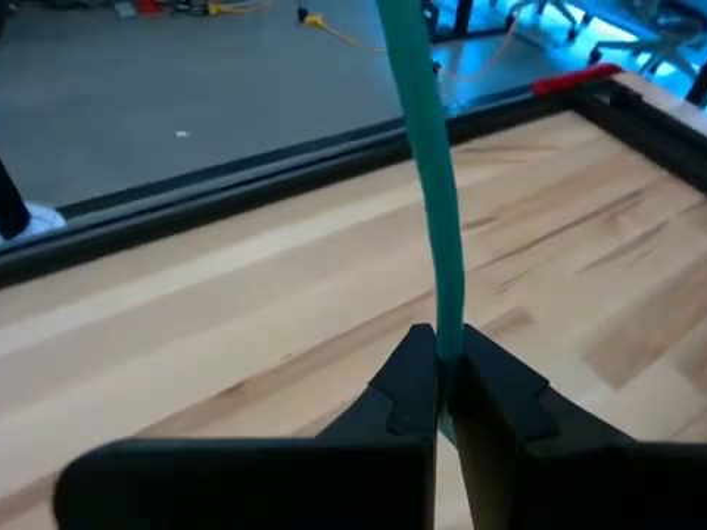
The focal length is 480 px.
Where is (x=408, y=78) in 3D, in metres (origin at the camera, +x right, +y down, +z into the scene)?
(0.008, -0.027, 0.068)

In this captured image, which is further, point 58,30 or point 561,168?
point 58,30

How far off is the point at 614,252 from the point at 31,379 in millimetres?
435

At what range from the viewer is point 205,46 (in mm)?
2505

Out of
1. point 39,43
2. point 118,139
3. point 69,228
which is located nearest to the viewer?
point 69,228

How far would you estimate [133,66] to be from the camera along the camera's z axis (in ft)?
7.512

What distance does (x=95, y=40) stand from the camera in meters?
2.448

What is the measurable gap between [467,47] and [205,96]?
63.06 inches

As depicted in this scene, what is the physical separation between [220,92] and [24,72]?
832 mm

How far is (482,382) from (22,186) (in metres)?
1.954

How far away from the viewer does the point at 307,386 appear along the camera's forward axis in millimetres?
295

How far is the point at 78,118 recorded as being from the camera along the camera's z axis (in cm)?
196.3

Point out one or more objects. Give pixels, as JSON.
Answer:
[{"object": "cord", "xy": [430, 193]}]

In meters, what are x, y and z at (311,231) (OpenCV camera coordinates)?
(-0.033, -0.027, 0.390)

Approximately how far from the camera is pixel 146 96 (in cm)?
212.1

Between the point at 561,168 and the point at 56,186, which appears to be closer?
the point at 561,168

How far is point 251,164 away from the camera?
182.8cm

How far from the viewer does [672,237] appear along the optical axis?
0.415 m
